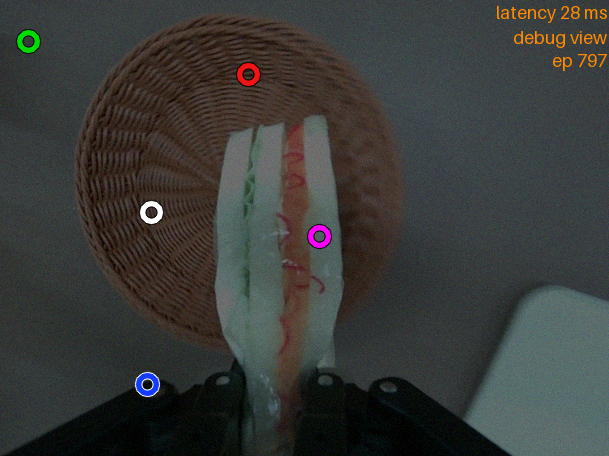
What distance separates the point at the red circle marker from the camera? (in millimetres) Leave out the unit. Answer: 336
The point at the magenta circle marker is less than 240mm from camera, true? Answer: yes
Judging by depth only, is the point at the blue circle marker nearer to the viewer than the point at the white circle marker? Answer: yes
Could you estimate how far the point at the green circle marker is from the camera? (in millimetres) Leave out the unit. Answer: 368
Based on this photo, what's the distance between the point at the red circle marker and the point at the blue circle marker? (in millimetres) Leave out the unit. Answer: 295
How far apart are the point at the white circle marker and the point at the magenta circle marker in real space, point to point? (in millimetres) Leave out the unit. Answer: 284
